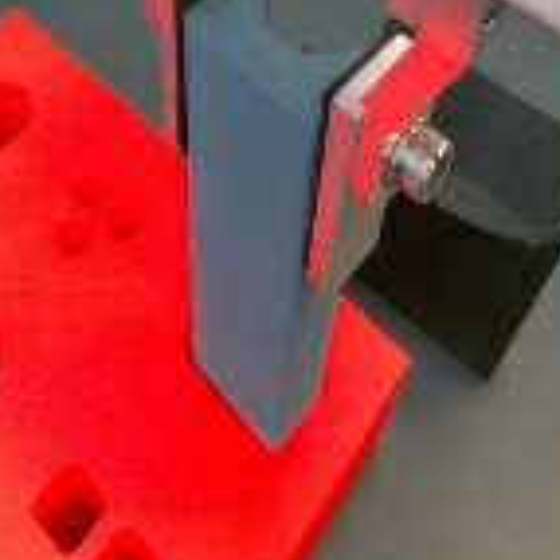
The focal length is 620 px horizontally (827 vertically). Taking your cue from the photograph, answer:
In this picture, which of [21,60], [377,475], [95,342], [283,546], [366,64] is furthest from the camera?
[21,60]

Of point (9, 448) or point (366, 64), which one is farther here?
point (9, 448)

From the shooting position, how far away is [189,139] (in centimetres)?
14.2

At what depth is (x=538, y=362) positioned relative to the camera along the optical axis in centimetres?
29.2

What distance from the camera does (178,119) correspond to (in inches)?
5.55

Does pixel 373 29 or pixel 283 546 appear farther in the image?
pixel 373 29

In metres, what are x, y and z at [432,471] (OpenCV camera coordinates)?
(0.063, 0.060, 0.260)

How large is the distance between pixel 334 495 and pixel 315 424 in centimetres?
2.2

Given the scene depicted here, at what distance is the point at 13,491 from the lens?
184mm

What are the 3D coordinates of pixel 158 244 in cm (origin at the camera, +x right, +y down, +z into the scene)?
(-4.7, -1.0, 23.5)

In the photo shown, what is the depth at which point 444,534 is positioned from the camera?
0.814 feet

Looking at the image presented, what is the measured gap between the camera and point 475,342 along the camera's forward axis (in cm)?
27.6

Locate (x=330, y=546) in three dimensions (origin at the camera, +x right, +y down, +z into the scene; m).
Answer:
(0.020, 0.078, 0.240)

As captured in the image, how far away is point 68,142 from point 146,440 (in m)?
0.111

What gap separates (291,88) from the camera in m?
0.118

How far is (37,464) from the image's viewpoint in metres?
0.189

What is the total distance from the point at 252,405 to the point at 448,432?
126mm

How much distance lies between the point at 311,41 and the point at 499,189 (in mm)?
132

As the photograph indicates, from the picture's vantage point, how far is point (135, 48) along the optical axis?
0.361m

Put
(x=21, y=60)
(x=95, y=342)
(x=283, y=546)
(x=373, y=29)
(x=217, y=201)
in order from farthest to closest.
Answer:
(x=373, y=29) > (x=21, y=60) > (x=95, y=342) > (x=283, y=546) > (x=217, y=201)

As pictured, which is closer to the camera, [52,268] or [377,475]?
[52,268]

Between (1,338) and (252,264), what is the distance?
11.2 centimetres

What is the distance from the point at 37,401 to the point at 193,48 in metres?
0.117
